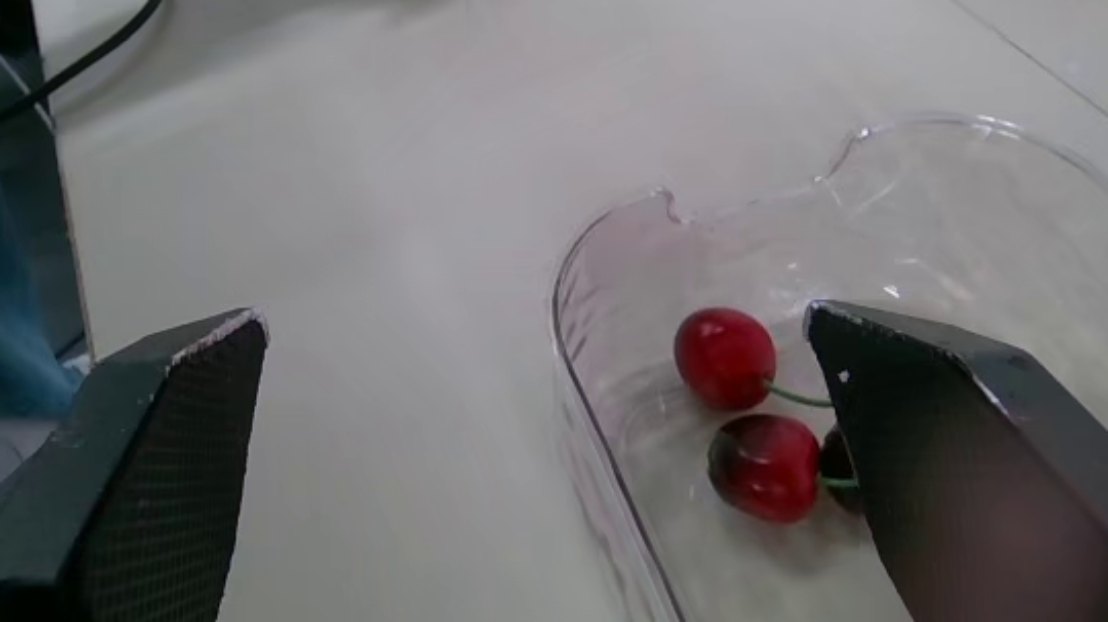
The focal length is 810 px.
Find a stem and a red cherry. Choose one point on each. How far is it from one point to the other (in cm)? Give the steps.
Stem: at (774, 389), depth ≈ 25.1 cm
Red cherry: at (764, 456), depth ≈ 22.5 cm
Gap in the image plane ≈ 2.0 cm
Depth gap = 25.1 − 22.5 = 2.6 cm
Total distance = √(gap in the image plane² + depth gap²) = √(2.0² + 2.6²) = 3.3 cm
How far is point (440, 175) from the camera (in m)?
0.326
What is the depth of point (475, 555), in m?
0.237
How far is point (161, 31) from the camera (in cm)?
38.6
